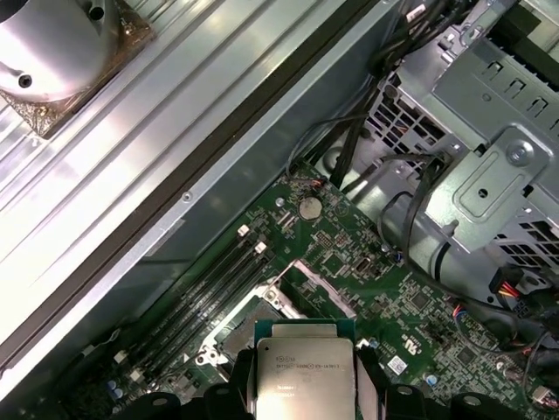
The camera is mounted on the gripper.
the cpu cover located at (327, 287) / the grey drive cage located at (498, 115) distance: 180 mm
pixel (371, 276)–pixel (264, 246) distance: 97 mm
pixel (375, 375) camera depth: 125 mm
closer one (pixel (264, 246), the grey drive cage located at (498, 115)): the grey drive cage located at (498, 115)
